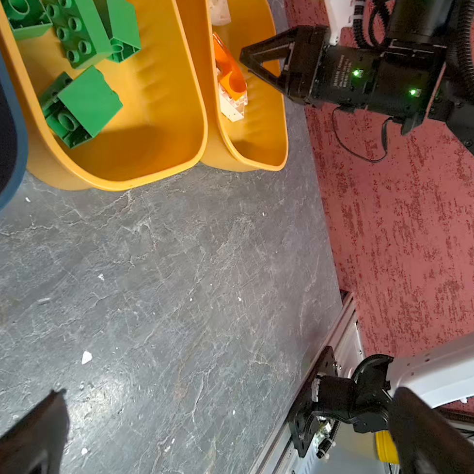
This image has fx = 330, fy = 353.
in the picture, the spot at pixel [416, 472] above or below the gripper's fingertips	below
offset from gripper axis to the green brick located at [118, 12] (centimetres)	left 9.5 / up 11.1
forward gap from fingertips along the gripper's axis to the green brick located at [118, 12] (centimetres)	26.4
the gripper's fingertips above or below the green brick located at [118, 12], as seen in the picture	below
